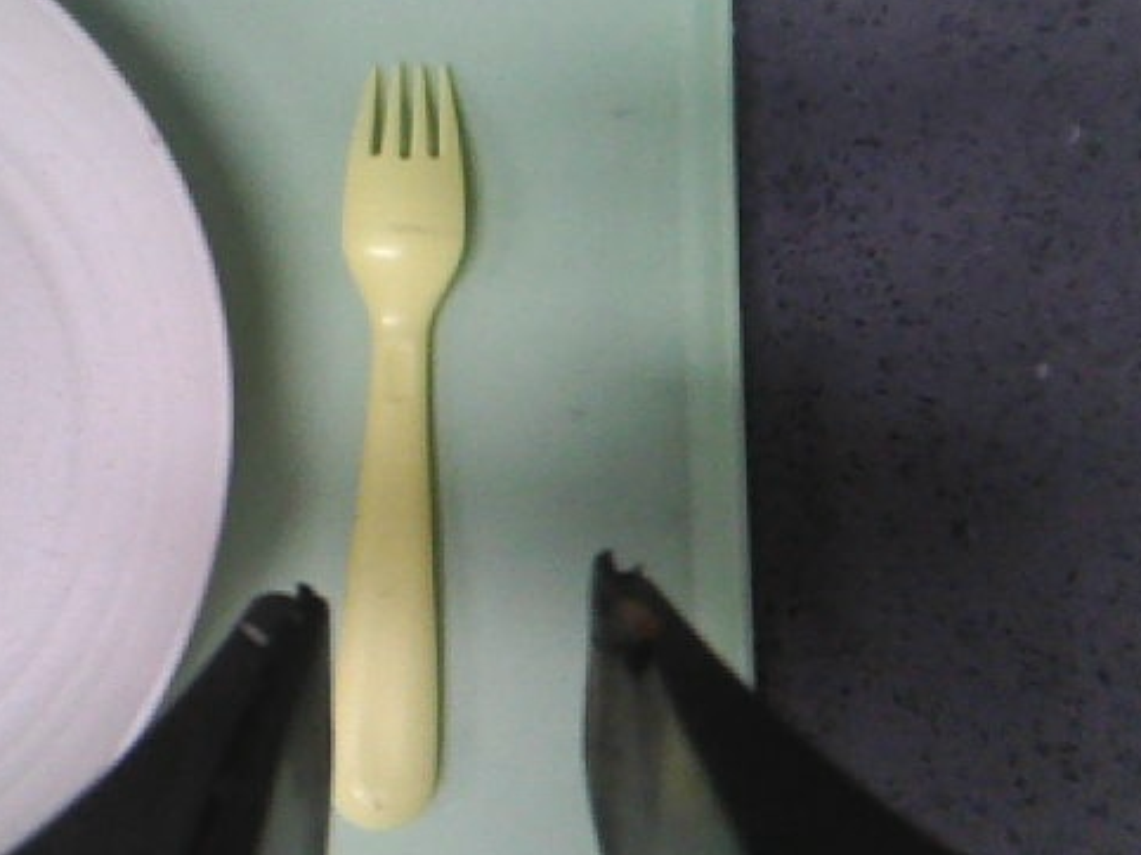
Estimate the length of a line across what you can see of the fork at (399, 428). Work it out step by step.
Actual size ≈ 15.6 cm
Opposite edges: (392, 825), (407, 67)
Apparent size = √((407 - 392)² + (825 - 67)²) = 758 px
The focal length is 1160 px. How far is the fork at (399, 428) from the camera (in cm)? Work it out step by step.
Depth = focal length · actual size / apparent size = 1160 · 15.6 / 758 = 23.9 cm
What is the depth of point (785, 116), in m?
0.249
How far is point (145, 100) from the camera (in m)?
0.252
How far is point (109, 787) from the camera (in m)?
0.079
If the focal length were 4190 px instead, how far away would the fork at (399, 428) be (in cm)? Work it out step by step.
Depth = focal length · actual size / apparent size = 4190 · 15.6 / 758 = 86.2 cm
